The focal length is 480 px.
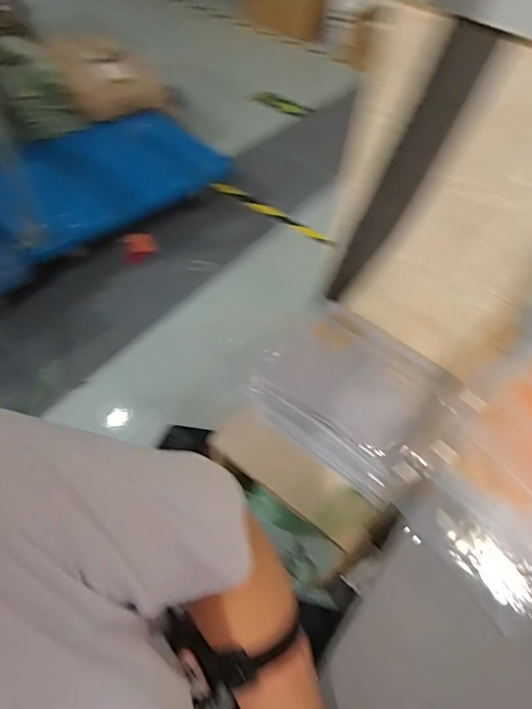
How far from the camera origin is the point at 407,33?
2.021 ft

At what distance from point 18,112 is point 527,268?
181.8 centimetres

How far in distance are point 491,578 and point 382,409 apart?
14.67 inches

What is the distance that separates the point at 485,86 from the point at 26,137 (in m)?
1.78

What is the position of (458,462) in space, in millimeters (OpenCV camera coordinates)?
(236, 132, 592)

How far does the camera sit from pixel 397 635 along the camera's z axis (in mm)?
522

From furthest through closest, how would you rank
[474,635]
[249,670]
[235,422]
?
[235,422]
[474,635]
[249,670]

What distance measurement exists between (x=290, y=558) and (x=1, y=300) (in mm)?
1135

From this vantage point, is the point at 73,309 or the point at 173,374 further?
the point at 73,309

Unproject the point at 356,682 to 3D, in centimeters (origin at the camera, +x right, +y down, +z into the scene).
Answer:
(9.8, 35.3, 52.0)

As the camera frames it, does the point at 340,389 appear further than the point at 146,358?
No

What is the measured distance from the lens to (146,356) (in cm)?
144.9

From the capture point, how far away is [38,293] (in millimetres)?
1572

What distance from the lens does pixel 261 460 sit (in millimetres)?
1029

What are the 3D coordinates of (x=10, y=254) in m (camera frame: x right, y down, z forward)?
(-0.737, -0.288, 1.398)

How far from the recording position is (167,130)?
1.94 metres

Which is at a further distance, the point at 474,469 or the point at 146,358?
the point at 146,358

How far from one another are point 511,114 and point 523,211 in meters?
0.13

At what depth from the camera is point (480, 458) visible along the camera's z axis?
59.4 cm

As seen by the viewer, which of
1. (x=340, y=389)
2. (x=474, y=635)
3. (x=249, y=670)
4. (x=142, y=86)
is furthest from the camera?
(x=142, y=86)

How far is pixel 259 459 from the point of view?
1.03 meters

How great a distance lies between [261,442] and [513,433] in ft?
1.78

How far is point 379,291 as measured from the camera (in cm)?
89.1
